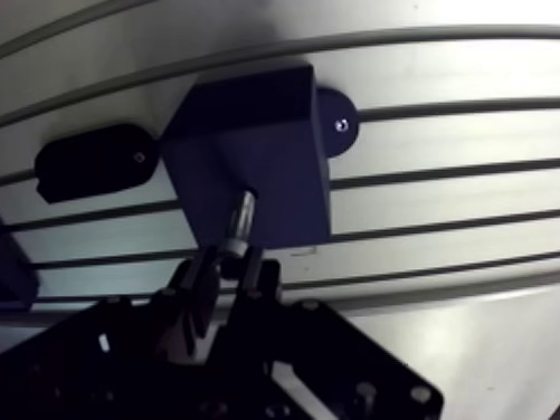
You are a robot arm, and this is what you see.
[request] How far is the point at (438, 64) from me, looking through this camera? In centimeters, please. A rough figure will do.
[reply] 23 centimeters.
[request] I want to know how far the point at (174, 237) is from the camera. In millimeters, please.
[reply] 332 millimeters.
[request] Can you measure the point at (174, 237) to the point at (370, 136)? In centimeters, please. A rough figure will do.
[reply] 17 centimeters.
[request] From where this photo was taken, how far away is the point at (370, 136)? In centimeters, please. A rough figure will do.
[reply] 27 centimeters.
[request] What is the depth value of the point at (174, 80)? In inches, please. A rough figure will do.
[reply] 10 inches.
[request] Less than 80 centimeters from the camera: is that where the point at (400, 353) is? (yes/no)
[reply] Yes.
